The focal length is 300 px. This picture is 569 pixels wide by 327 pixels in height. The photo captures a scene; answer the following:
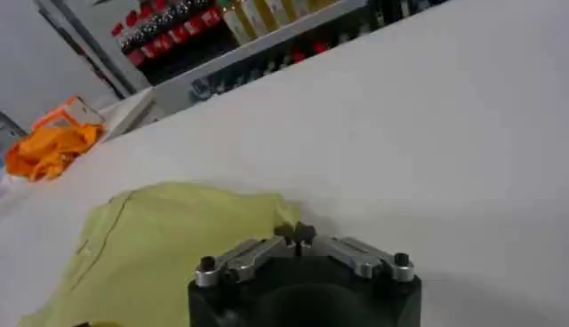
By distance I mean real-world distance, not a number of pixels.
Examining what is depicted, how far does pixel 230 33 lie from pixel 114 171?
26.78 inches

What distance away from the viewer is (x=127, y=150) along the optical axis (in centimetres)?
54.7

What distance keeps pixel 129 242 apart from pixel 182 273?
3.81 inches

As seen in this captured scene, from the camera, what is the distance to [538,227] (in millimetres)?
156

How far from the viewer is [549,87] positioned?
0.217 m

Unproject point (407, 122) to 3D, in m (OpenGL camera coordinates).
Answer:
(0.106, 0.042, -0.261)

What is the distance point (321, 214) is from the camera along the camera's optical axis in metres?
0.230

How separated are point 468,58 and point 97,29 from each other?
2014 millimetres

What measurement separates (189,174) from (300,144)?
153mm

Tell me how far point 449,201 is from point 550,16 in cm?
23.3

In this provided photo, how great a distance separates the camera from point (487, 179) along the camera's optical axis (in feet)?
0.619

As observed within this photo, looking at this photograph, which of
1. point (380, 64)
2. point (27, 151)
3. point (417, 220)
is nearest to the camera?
point (417, 220)

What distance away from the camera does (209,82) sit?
4.312ft

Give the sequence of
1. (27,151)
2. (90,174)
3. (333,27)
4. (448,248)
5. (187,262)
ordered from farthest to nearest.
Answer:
(333,27), (27,151), (90,174), (187,262), (448,248)

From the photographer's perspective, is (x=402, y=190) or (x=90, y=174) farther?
(x=90, y=174)

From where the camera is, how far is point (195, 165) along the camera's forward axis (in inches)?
15.04

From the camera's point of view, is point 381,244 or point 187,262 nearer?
point 381,244

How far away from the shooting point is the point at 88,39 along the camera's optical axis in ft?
5.659

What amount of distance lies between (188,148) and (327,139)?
0.740ft

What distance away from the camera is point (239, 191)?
0.299m

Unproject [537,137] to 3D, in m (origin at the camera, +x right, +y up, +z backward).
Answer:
(0.166, 0.021, -0.194)

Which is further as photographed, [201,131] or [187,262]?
[201,131]

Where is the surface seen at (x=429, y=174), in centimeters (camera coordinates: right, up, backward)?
(10.2, -0.4, -21.1)
